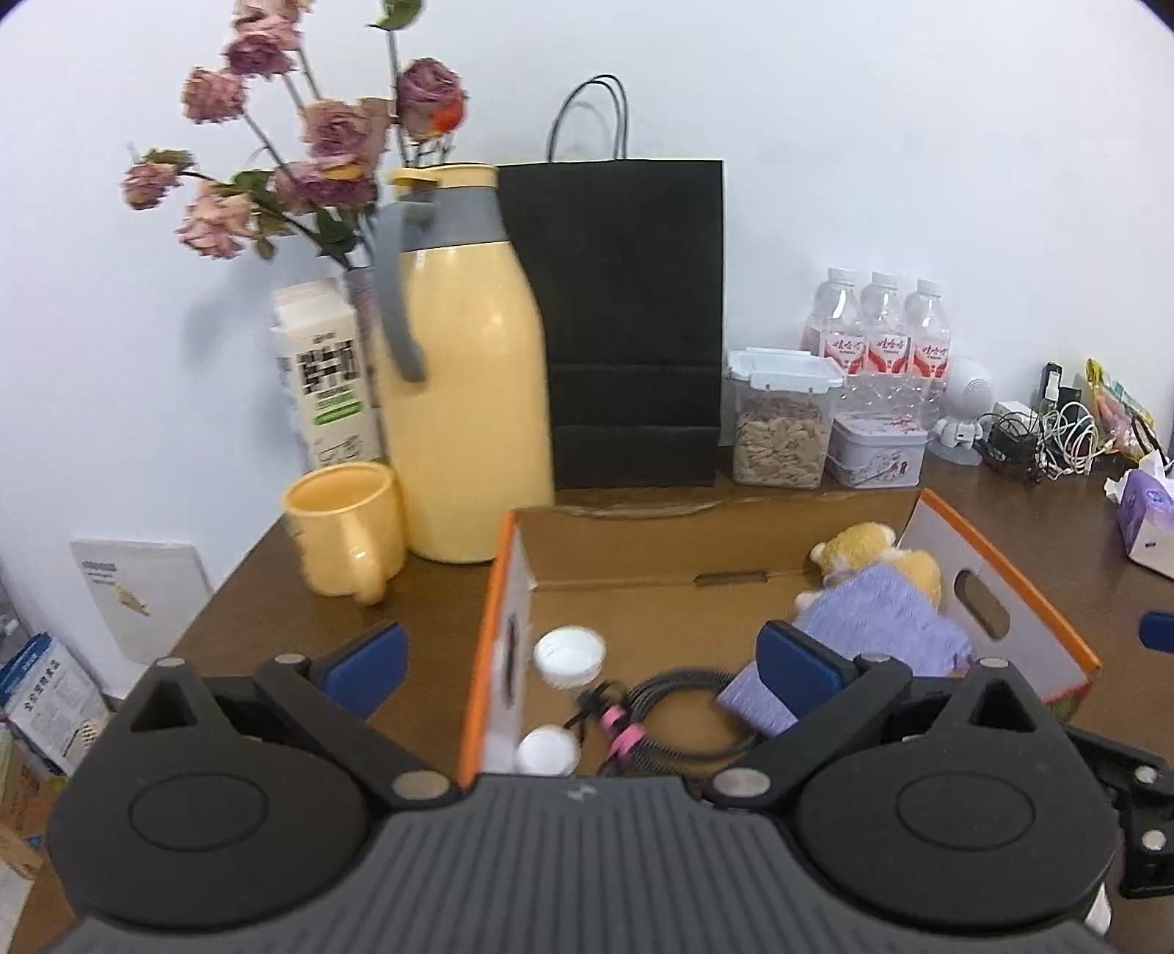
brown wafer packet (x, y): not in this picture
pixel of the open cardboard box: (x=660, y=543)
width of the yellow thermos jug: 5 inches
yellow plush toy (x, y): (x=916, y=572)
